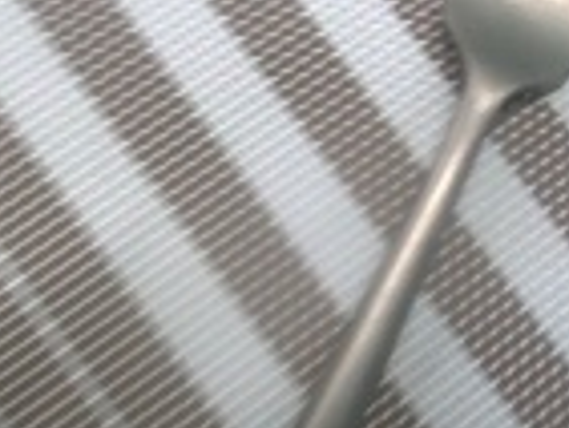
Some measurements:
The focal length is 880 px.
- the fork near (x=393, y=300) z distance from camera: 0.12 metres
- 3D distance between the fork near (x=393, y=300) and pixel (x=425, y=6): 0.05 metres
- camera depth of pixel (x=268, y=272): 0.12 metres
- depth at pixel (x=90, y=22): 0.13 metres
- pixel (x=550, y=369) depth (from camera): 0.12 metres
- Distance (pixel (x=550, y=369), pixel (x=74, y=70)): 0.08 metres
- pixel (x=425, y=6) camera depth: 0.13 metres
